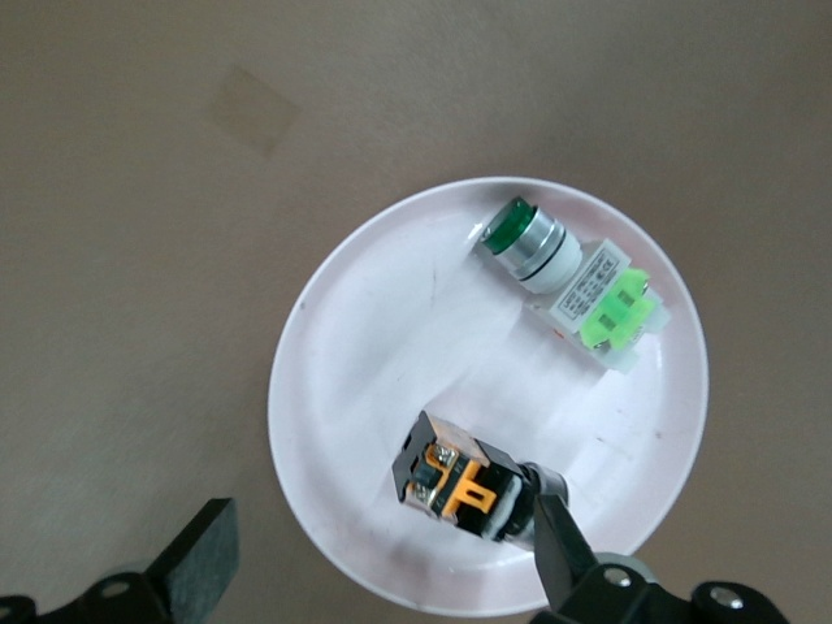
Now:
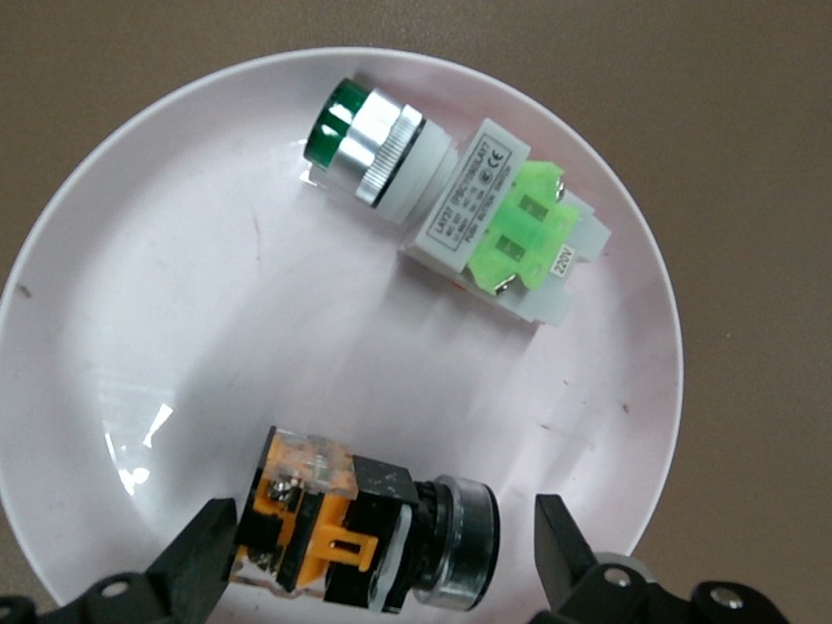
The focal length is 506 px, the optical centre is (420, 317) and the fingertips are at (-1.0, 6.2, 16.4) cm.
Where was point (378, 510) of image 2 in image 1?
[499, 476]
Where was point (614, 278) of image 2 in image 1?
[666, 345]
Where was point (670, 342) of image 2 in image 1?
[698, 395]
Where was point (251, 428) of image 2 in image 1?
[406, 410]
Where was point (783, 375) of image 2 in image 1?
[776, 429]
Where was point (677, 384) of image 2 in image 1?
[699, 424]
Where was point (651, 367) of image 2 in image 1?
[682, 409]
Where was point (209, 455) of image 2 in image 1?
[376, 424]
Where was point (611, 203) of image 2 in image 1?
[674, 297]
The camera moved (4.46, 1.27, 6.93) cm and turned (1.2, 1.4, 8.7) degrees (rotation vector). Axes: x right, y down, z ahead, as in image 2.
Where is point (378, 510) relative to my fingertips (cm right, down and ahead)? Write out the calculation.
Match in image 1: (499, 476)
Lens distortion: small
Without the rotation = (499, 476) rotated by (-1.2, -1.4, -8.7) degrees = (511, 474)
Shift in x = 511 - 378 = 133 px
Pixels from centre = 511 - 420 = 91 px
Depth = (focal length * move right - pixels from centre * move ahead) / shift = (506 * 4.46 - 91 * 6.93) / 133 = (2256.76 - 630.63) / 133 = 1626.13 / 133 = 12.2 cm
Right of the camera = (x - centre x) * depth / focal length = (378 - 420) * 12.2 / 506 = -1.0 cm
Down from the camera = (y - centre y) * depth / focal length = (510 - 317) * 12.2 / 506 = 4.7 cm
From the fingertips = (right, down, depth) - fingertips = (-1.0, 4.7, 12.2) - (-1.0, 6.2, 16.4) = (0.0, -1.5, -4.2) cm
If I closed now, would that point be between the fingertips? no
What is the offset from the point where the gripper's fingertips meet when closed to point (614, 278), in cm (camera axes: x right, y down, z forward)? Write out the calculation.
Match in image 1: (666, 345)
Lens distortion: small
Without the rotation = (666, 345) rotated by (-1.2, -1.4, -8.7) degrees = (653, 319)
Shift in y = 319 - 278 = 41 px
Pixels from centre = 319 - 317 = 2 px
Depth = (focal length * move down - pixels from centre * move ahead) / shift = (506 * 1.27 - 2 * 6.93) / 41 = (642.62 - 13.86) / 41 = 628.76 / 41 = 15.3 cm
Right of the camera = (x - centre x) * depth / focal length = (614 - 420) * 15.3 / 506 = 5.9 cm
Down from the camera = (y - centre y) * depth / focal length = (278 - 317) * 15.3 / 506 = -1.2 cm
From the fingertips = (right, down, depth) - fingertips = (5.9, -1.2, 15.3) - (-1.0, 6.2, 16.4) = (6.9, -7.4, -1.1) cm
If I closed now, would that point be between the fingertips? no
